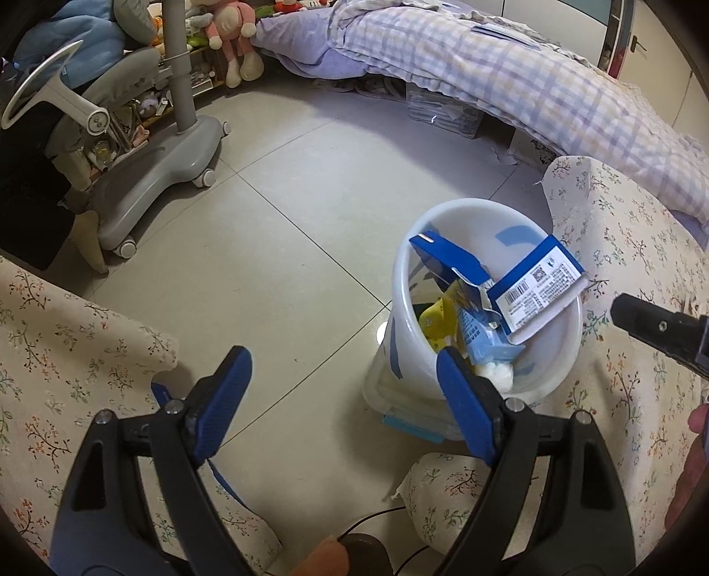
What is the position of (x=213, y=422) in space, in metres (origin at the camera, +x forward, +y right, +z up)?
(0.070, -0.041, -0.045)

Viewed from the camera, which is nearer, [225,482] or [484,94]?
[225,482]

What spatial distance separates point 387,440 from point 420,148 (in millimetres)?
779

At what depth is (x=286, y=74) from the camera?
1.112 meters

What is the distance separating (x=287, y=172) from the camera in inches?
28.07

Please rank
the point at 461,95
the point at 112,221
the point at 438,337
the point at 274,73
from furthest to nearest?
the point at 274,73
the point at 112,221
the point at 461,95
the point at 438,337

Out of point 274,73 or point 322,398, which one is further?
point 274,73

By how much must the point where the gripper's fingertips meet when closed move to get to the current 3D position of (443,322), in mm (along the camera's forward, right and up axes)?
(145, 107, -12)

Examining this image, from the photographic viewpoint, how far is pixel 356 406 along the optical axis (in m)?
0.427

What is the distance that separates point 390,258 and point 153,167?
0.741m

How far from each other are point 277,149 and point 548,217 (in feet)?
2.789

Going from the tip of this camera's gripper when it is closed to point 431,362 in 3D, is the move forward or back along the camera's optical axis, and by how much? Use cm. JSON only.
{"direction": "forward", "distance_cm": 3.2}

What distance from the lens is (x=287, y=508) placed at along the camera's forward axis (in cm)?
33.8

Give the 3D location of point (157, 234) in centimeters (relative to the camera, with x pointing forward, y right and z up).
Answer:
(63.8, -53.0, 12.8)

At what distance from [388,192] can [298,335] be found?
0.412 metres

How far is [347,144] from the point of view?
76.6 cm

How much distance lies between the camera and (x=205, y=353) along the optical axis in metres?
0.478

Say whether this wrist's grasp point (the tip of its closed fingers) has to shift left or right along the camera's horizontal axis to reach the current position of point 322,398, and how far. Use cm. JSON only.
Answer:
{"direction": "left", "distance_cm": 3.6}

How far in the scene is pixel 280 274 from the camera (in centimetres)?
55.7

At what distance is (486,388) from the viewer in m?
0.079

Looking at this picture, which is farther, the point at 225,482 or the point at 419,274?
the point at 225,482

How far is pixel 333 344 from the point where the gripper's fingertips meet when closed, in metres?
0.362

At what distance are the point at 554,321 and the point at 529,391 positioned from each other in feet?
0.330

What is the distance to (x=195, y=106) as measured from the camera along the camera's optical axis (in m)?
1.061

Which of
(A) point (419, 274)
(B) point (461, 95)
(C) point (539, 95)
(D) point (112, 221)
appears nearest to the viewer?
(A) point (419, 274)

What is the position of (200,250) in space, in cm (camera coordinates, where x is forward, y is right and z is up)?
(59.8, -35.0, 7.0)

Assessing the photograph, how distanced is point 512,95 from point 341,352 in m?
0.631
